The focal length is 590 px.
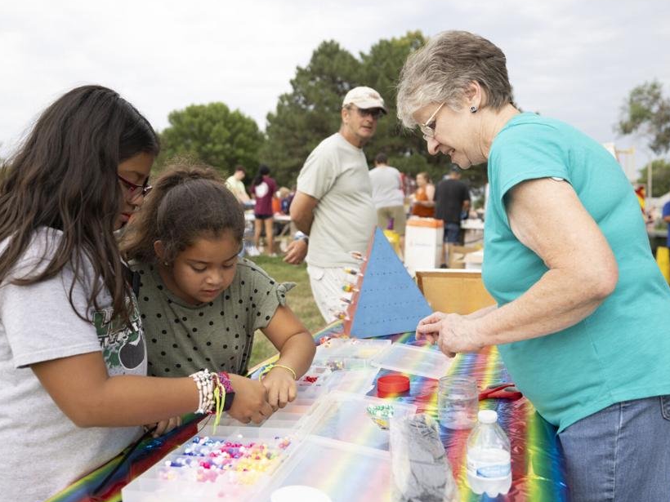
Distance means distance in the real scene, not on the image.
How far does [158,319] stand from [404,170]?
21827 millimetres

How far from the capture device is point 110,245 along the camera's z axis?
1144mm

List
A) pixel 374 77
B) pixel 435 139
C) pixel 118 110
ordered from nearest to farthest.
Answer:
pixel 118 110 < pixel 435 139 < pixel 374 77

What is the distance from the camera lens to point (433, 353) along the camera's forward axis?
6.94 ft

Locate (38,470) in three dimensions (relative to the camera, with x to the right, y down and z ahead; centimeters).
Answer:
(-57, 42, 114)

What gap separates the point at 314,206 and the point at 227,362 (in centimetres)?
173

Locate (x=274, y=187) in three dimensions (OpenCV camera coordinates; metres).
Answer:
(-1.14, -1.22, 11.32)

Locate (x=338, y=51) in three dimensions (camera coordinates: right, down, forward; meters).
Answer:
(0.18, -9.14, 27.08)

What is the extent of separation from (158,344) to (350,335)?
0.99 meters

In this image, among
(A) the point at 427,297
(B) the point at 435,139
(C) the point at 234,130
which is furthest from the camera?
(C) the point at 234,130

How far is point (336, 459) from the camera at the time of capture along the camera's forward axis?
117 cm

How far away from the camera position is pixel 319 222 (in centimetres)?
339

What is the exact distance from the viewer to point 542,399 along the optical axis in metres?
1.33

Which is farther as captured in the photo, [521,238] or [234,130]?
[234,130]

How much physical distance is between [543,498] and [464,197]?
351 inches

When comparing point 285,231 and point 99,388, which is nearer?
point 99,388

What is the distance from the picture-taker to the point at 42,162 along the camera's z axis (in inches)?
43.0

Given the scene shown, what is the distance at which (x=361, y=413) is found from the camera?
1461 millimetres

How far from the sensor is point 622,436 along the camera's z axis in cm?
120

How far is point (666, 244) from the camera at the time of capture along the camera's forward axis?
29.5 ft

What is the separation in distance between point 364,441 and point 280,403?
230 mm

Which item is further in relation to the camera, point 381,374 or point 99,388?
point 381,374

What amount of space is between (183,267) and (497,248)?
0.77m
